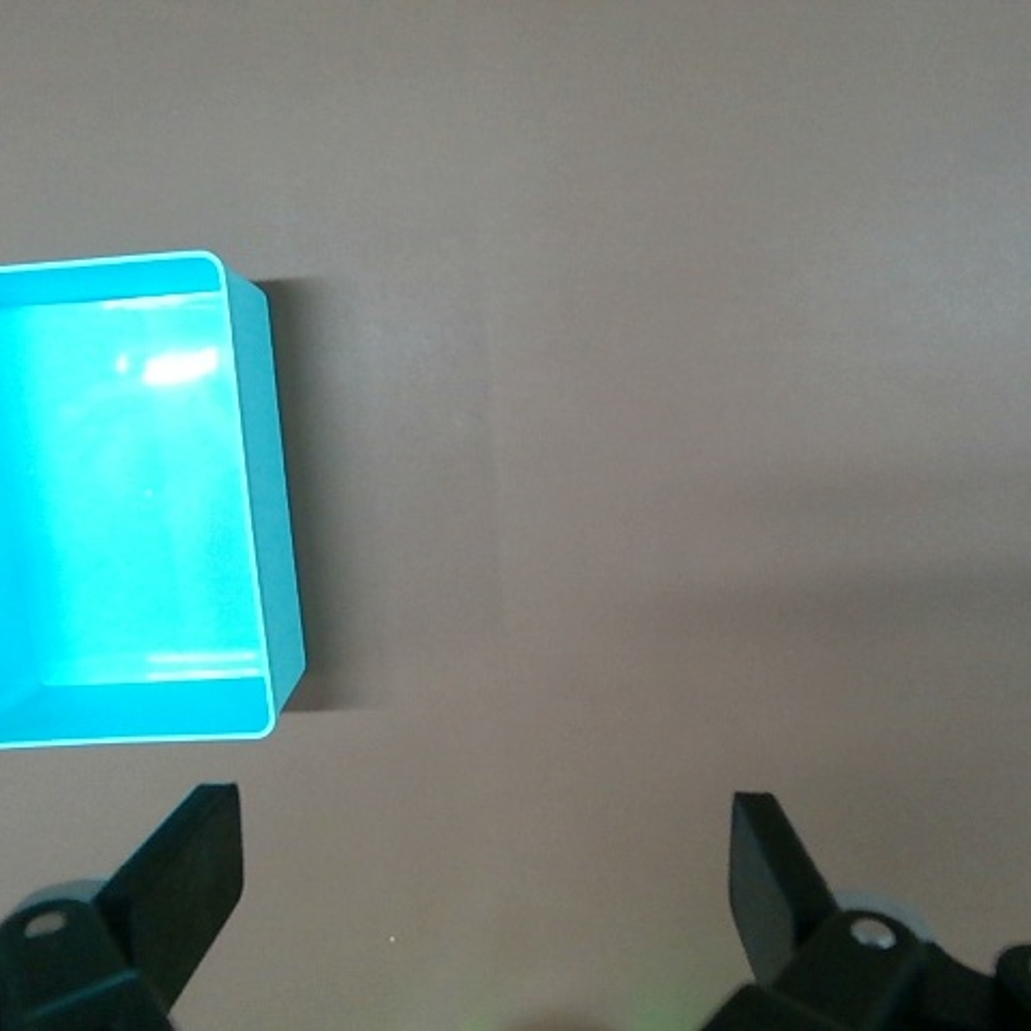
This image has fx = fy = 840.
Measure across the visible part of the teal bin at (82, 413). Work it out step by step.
Physical span ≈ 32.4 cm
Opposite edges: (58, 264), (110, 742)
Span in the image = √((110 - 58)² + (742 - 264)²) = 481 px
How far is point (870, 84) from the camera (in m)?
0.58
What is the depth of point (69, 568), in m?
0.65
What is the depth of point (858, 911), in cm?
11.2
